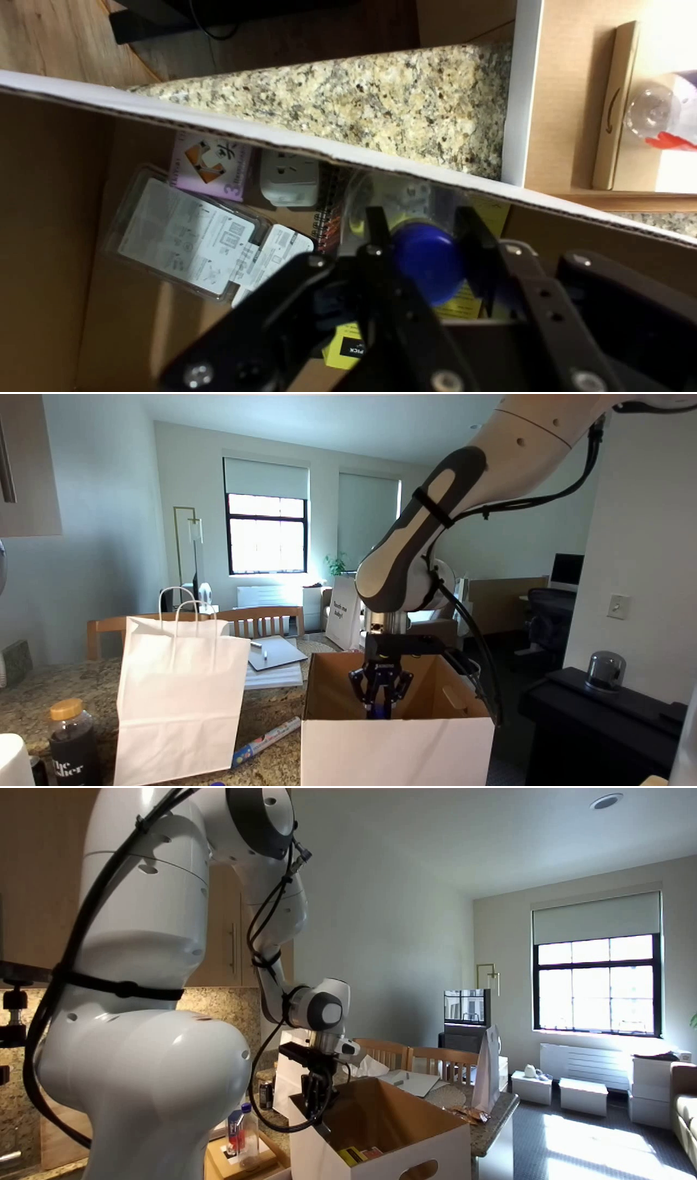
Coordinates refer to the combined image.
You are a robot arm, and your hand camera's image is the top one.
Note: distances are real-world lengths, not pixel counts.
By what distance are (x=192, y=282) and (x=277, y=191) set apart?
0.436ft

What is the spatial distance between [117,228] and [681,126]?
1.796 feet

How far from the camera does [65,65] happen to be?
1144mm

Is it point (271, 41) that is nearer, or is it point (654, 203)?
point (654, 203)

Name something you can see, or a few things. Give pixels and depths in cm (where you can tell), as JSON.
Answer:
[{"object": "white plug adapter", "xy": [288, 181], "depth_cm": 34.1}, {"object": "pink packet", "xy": [210, 164], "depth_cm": 32.4}, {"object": "blue cap", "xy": [429, 273], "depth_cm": 15.2}, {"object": "yellow carton", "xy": [345, 351], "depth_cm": 39.3}, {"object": "flat cardboard package", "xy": [621, 76], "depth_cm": 39.0}, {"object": "clear plastic pack", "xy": [188, 233]}]

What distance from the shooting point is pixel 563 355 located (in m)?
0.075

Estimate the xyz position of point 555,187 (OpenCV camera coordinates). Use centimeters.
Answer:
(21.8, -0.9, 42.7)

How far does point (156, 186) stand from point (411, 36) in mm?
1027

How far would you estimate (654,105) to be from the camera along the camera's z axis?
1.275 ft

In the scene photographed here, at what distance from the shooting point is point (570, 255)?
0.125 m

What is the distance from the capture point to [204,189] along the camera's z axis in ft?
1.076

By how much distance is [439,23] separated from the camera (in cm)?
98.4

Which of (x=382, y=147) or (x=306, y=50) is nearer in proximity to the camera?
(x=382, y=147)

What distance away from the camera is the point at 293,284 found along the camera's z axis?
0.108m

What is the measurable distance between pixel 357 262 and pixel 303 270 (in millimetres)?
18

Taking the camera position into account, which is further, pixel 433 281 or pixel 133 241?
pixel 133 241

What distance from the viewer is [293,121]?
390 millimetres

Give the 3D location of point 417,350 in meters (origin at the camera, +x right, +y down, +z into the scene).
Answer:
(0.013, 0.030, 0.077)
